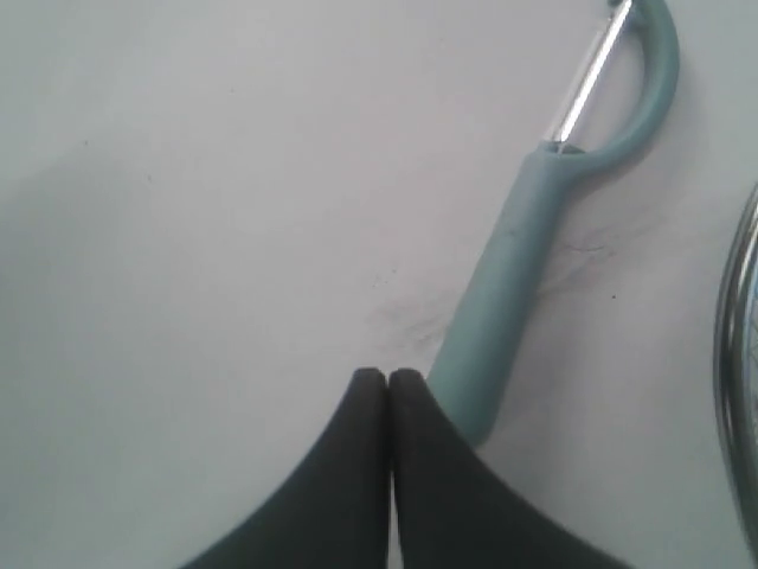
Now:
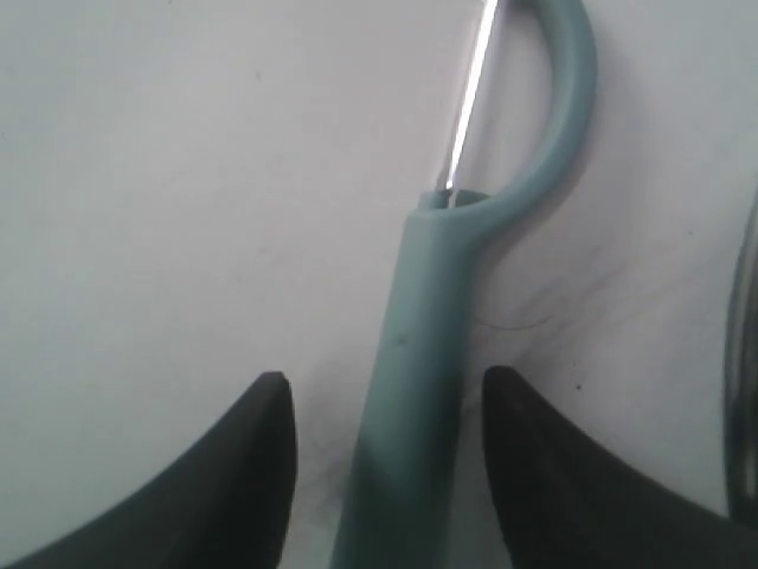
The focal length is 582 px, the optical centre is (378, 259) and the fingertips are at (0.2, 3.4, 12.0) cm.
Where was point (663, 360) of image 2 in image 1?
[676, 290]
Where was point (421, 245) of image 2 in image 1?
[538, 173]
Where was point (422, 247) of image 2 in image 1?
[539, 174]
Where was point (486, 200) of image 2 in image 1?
[584, 154]
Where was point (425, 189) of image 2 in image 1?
[543, 139]
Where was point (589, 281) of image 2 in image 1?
[638, 227]
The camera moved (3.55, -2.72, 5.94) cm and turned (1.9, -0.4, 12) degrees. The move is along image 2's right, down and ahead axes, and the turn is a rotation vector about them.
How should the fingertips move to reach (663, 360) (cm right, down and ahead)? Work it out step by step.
Same point in image 1: (676, 290)
Lens distortion: small
Corrected for the turn = (676, 290) rotated by (-1.9, 0.4, -12) degrees = (683, 246)
Shift in y = 246 - 360 = -114 px
Pixels from centre = 246 - 259 = -13 px
Depth = (focal length × move down - pixels from centre × move ahead) / shift = (582 × (-2.72) - (-13) × 5.94) / (-114) = (-1583.04 - (-77.22)) / (-114) = -1505.82 / (-114) = 13.2 cm
Right of the camera = (x - centre x) × depth / focal length = (663 - 378) × 13.2 / 582 = 6.5 cm
Down from the camera = (y - centre y) × depth / focal length = (360 - 259) × 13.2 / 582 = 2.3 cm
Offset = (right, down, depth) - fingertips = (6.5, 2.3, 13.2) - (0.2, 3.4, 12.0) = (6.3, -1.1, 1.2) cm
Between the fingers? no
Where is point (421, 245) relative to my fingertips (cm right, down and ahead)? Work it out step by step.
Same point in image 1: (538, 173)
Lens distortion: small
Corrected for the turn = (538, 173) rotated by (-1.9, 0.4, -12) degrees = (522, 161)
Shift in x = 522 - 421 = 101 px
Pixels from centre = 522 - 378 = 144 px
Depth = (focal length × move right - pixels from centre × move ahead) / shift = (582 × 3.55 - 144 × 5.94) / 101 = (2066.1 - 855.36) / 101 = 1210.74 / 101 = 12.0 cm
Right of the camera = (x - centre x) × depth / focal length = (421 - 378) × 12.0 / 582 = 0.9 cm
Down from the camera = (y - centre y) × depth / focal length = (245 - 259) × 12.0 / 582 = -0.3 cm
Offset = (right, down, depth) - fingertips = (0.9, -0.3, 12.0) - (0.2, 3.4, 12.0) = (0.7, -3.7, 0.0) cm
Between the fingers? no
